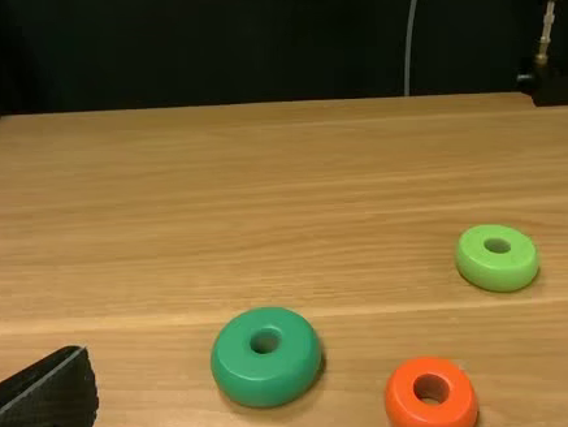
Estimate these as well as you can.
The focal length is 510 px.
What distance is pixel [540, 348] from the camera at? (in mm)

About 274 mm from the camera.

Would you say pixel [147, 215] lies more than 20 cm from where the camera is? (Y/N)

Y

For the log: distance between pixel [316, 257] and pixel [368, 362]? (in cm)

Somewhere around 9.7 cm.

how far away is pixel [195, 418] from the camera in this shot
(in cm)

I'd say 26.1 cm.

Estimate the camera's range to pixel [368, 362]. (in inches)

The depth is 11.0 in.

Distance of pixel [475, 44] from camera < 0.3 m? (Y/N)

N

